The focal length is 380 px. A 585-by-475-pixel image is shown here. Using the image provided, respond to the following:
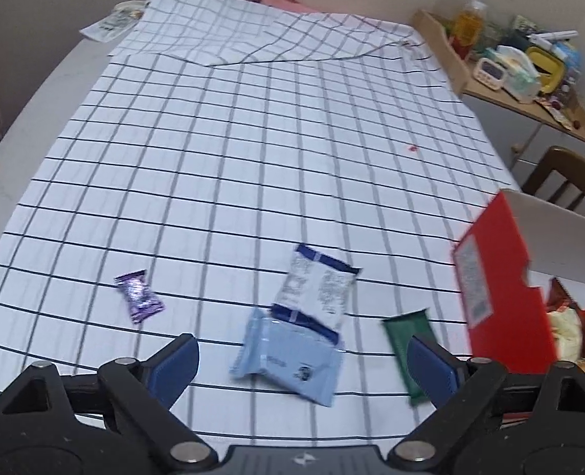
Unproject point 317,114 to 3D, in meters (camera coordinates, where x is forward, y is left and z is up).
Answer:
(0.556, -0.037, 0.185)

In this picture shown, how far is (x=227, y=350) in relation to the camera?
0.983 feet

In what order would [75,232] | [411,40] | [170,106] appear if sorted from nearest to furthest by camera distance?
[75,232] → [170,106] → [411,40]

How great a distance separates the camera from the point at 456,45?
2.604 ft

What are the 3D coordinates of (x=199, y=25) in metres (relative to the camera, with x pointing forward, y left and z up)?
(0.671, 0.188, 0.426)

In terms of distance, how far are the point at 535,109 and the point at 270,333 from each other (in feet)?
3.156

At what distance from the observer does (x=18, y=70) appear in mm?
858

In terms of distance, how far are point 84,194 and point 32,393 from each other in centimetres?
33.9

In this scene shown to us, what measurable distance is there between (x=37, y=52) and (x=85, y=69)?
586 mm

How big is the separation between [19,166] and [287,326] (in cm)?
36.0

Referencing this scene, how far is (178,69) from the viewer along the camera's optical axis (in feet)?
1.829

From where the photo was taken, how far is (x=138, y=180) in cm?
39.2

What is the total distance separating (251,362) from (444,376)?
19.5cm

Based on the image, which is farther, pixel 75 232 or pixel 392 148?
pixel 392 148

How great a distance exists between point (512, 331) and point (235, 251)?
269 millimetres

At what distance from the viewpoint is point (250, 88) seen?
0.562 m

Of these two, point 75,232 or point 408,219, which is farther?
point 408,219

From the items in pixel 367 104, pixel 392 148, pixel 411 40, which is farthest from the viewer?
pixel 411 40

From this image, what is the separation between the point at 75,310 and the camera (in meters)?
0.284

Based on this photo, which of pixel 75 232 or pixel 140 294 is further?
pixel 75 232

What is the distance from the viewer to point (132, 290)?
0.300 meters

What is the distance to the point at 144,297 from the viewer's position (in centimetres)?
30.3

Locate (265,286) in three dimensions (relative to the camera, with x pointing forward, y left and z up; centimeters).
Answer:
(34.7, 2.5, -4.4)
